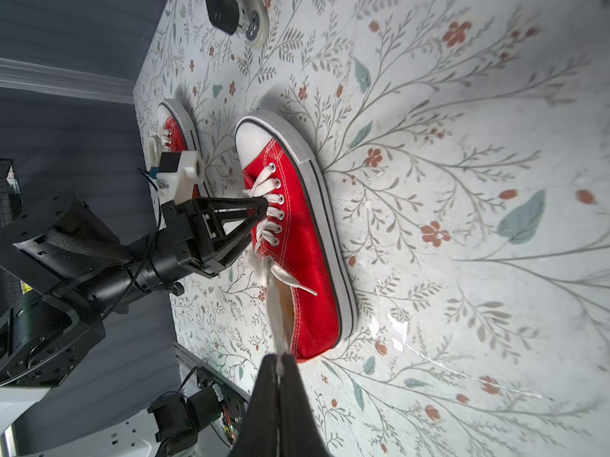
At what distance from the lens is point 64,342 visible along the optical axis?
0.732 ft

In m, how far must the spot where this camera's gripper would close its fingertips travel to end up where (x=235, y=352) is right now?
0.434

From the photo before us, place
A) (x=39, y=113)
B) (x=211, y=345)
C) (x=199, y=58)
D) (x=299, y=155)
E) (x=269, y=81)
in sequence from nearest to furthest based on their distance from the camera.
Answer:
(x=299, y=155)
(x=269, y=81)
(x=199, y=58)
(x=211, y=345)
(x=39, y=113)

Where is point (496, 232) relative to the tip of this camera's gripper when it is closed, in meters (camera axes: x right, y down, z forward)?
(0.132, -0.047, 0.083)

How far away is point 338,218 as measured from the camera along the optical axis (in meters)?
0.264

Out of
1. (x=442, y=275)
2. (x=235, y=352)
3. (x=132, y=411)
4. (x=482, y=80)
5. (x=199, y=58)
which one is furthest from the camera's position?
(x=132, y=411)

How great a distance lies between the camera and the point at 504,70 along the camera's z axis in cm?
16.3

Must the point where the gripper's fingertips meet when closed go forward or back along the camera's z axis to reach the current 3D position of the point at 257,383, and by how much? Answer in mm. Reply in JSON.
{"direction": "back", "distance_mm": 21}

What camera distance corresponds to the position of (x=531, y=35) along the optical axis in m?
0.153

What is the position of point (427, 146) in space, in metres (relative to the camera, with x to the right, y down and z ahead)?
(0.089, -0.057, 0.198)

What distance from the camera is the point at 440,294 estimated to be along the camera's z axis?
209mm

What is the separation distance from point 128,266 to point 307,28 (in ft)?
0.932

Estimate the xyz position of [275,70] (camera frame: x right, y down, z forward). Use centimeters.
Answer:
(-3.5, -17.1, 29.3)

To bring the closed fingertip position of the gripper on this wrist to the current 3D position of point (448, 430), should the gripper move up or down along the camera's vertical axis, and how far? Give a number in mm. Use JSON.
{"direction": "down", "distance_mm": 103}

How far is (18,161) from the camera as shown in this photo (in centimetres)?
56.0

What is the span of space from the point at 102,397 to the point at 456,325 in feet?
2.765

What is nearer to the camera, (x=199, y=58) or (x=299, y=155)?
(x=299, y=155)

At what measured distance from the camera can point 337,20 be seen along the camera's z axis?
0.231 meters

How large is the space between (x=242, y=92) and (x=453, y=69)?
0.843 feet

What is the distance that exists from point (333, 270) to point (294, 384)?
0.588 feet

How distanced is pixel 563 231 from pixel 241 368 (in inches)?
18.65

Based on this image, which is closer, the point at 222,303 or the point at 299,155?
the point at 299,155

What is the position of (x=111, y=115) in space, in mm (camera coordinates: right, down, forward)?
(-561, -305, 687)

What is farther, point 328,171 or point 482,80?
point 328,171

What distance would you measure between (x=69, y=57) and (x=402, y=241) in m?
0.821

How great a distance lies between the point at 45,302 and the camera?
223mm

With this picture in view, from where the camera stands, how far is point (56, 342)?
219mm
